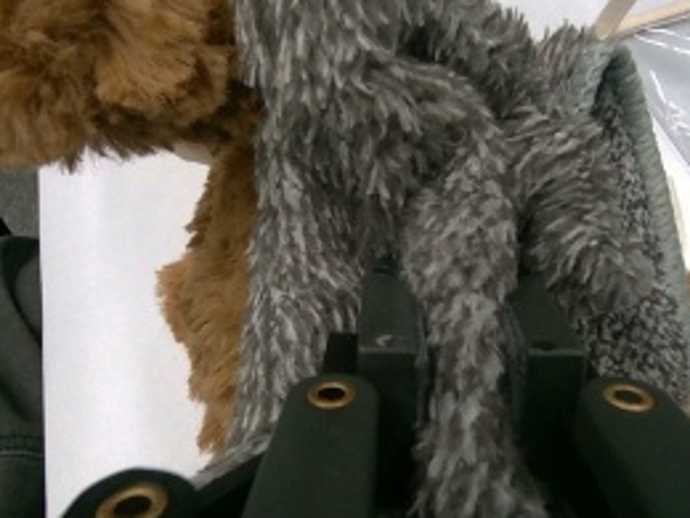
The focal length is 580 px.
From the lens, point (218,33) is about 10.6 cm away.
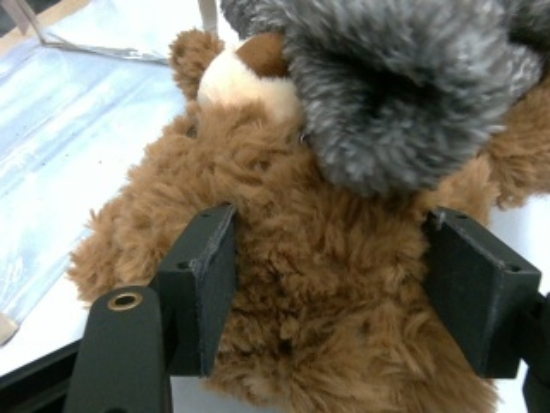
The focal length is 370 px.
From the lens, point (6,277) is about 20.7 cm away.
